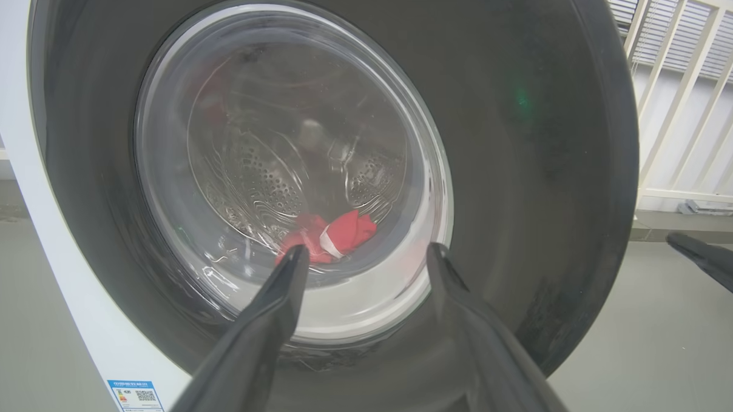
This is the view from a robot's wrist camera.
Q: what depth is the clothes at
In mm, please. Don't guess: give absent if it isn't shown.
A: 430 mm
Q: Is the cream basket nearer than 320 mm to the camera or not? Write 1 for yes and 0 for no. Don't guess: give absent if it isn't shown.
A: absent
